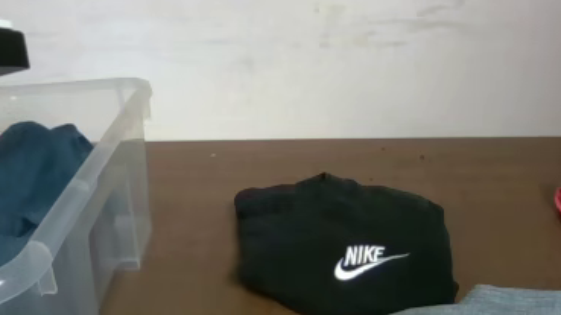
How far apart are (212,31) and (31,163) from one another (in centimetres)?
31.7

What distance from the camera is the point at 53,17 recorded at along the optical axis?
0.565 meters

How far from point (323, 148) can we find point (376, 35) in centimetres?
13.9

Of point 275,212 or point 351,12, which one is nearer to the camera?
point 275,212

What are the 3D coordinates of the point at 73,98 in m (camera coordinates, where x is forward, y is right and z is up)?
(0.381, -0.166, 0.048)

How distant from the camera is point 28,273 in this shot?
175 millimetres

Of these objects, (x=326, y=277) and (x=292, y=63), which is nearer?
(x=326, y=277)

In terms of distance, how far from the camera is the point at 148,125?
625mm

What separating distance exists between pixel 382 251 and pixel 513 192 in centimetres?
21.3

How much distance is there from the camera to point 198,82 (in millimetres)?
594

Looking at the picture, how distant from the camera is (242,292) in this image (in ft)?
1.214

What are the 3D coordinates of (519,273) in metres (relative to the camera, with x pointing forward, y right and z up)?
(0.391, 0.178, -0.088)

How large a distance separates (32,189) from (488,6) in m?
0.474

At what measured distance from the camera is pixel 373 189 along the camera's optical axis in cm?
45.9

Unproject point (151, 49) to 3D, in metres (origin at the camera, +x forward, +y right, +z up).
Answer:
(0.577, -0.154, 0.127)

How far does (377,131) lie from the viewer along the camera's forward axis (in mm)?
614

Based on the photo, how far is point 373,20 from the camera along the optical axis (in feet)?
1.809

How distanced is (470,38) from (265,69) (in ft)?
0.720

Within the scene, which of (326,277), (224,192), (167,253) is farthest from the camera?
(224,192)

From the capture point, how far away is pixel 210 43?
1.874 ft

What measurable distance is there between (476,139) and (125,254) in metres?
0.432

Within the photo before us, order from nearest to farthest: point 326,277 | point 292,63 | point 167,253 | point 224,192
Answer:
point 326,277 → point 167,253 → point 224,192 → point 292,63

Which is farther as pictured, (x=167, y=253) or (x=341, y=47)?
(x=341, y=47)
